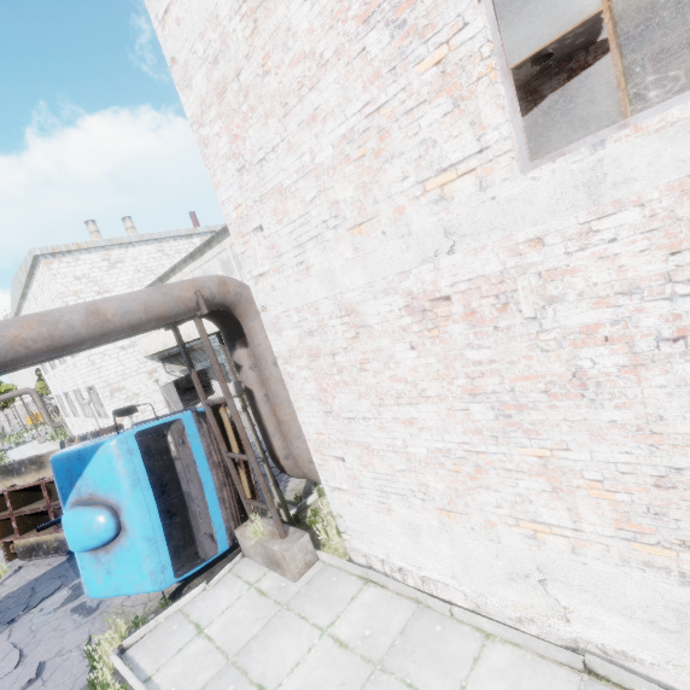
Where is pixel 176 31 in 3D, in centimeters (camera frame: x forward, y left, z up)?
(513, 217, 403)

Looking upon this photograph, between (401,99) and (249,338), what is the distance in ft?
15.1

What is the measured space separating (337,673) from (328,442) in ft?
9.39

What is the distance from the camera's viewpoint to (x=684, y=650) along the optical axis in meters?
3.29

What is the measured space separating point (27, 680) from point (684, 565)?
9.21 m

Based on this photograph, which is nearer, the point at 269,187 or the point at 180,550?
the point at 269,187

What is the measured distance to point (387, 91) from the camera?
3513mm

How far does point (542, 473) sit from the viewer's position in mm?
3661

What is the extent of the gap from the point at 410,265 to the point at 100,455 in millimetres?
6184

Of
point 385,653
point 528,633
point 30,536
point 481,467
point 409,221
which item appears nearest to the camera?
point 409,221

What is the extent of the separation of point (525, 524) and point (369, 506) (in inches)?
91.5

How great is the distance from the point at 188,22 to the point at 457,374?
537cm

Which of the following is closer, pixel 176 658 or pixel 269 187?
pixel 269 187

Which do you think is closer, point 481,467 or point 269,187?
point 481,467

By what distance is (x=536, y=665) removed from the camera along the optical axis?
4.03 m

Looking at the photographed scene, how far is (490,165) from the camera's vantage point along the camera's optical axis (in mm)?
3144

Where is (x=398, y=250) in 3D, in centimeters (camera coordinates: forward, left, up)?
(395, -54, 95)

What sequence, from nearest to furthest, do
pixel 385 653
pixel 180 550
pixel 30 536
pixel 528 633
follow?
1. pixel 528 633
2. pixel 385 653
3. pixel 180 550
4. pixel 30 536

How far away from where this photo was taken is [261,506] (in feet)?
22.8

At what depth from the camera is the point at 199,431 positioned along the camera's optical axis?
25.4 feet

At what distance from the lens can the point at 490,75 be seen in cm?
296

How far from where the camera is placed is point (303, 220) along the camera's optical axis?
4694 mm

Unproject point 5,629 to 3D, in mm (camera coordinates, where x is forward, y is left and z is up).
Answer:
(7811, 7167, -6004)
